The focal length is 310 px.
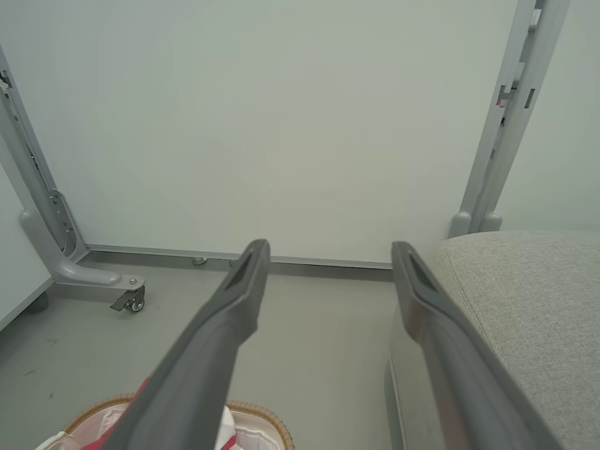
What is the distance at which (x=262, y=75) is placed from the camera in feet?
1.884

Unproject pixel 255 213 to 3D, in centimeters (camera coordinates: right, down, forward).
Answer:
(-10.3, -2.7, 73.2)

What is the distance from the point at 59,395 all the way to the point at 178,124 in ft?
1.847

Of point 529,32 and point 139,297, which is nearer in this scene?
point 529,32

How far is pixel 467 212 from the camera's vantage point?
0.663m

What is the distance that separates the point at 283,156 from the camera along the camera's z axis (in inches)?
25.64

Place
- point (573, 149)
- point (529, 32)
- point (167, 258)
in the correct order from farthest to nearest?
1. point (167, 258)
2. point (573, 149)
3. point (529, 32)

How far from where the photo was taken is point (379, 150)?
62.1 centimetres

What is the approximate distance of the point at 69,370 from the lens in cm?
61.4

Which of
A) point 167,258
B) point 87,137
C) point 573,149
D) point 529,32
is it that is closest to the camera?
point 529,32

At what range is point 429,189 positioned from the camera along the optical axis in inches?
25.58

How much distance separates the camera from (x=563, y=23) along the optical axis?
0.468m

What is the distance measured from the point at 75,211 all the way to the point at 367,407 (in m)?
0.809

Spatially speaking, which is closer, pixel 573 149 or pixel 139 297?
pixel 573 149

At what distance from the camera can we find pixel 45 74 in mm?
615

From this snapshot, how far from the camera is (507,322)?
0.277 meters

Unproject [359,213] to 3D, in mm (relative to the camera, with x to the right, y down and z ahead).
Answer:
(137, -26, 699)

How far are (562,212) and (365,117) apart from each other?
1.618 ft

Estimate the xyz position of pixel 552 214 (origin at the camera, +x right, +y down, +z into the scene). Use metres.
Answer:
(0.566, -0.023, 0.641)

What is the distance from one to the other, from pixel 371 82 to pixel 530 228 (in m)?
0.493

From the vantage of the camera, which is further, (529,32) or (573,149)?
(573,149)

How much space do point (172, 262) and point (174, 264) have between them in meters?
0.011

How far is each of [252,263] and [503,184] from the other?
69.6 cm
